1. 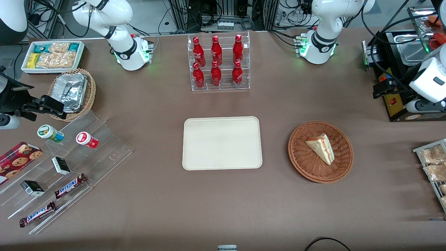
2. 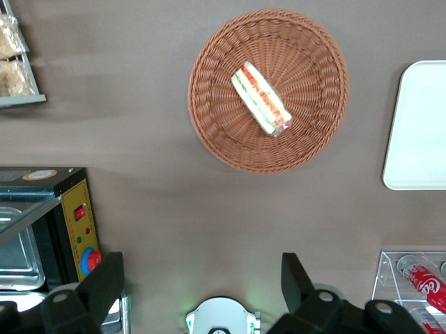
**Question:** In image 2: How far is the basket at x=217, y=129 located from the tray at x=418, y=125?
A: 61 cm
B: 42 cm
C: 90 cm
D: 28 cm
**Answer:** B

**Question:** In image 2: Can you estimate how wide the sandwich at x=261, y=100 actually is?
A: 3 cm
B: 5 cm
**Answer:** B

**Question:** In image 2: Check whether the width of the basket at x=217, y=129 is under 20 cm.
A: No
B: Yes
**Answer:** A

